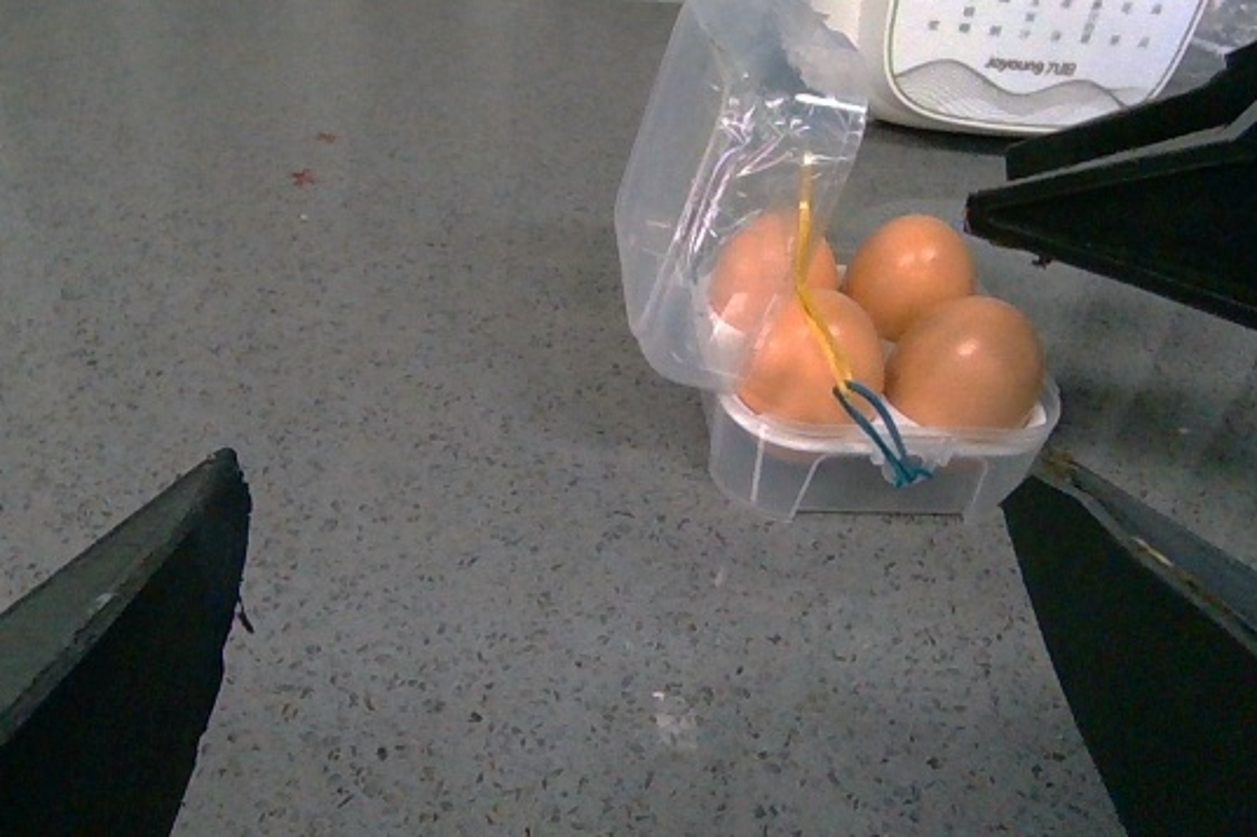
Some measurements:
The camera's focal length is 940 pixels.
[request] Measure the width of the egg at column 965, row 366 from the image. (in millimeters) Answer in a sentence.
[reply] A grasp on the egg at column 965, row 366 requires a jaw opening of about 39 mm.
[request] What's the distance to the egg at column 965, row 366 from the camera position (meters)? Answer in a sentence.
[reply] The distance between the lens and the egg at column 965, row 366 is 0.247 m.
